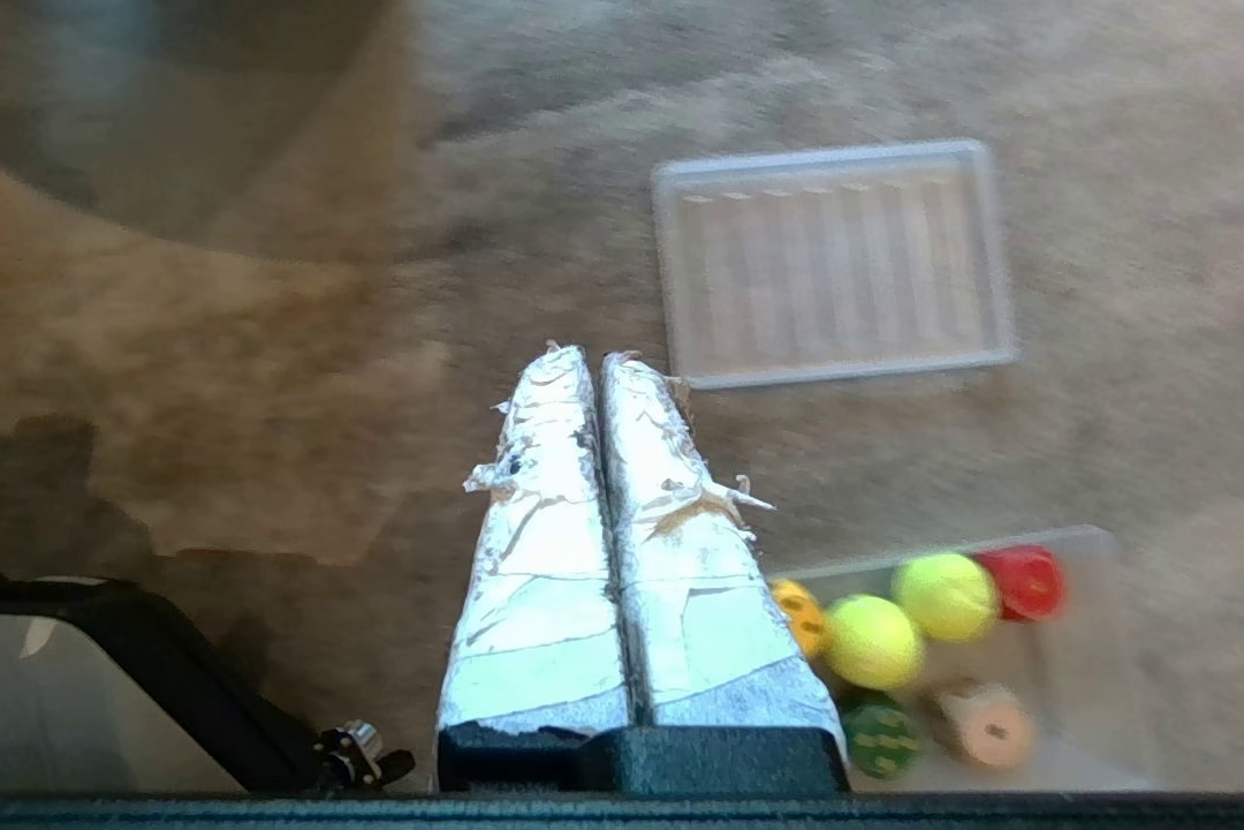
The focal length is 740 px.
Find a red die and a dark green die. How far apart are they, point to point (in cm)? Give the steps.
Red die: pixel (1024, 581), depth ≈ 53.6 cm
Dark green die: pixel (879, 739), depth ≈ 52.3 cm
Offset in the image plane ≈ 15.7 cm
Depth offset = 53.6 − 52.3 = 1.3 cm
Total distance = √(offset in the image plane² + depth offset²) = √(15.7² + 1.3²) = 15.8 cm
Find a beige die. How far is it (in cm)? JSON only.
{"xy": [988, 726], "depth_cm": 52.8}
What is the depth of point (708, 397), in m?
0.597
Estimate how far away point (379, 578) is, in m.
0.589
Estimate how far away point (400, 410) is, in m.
0.599
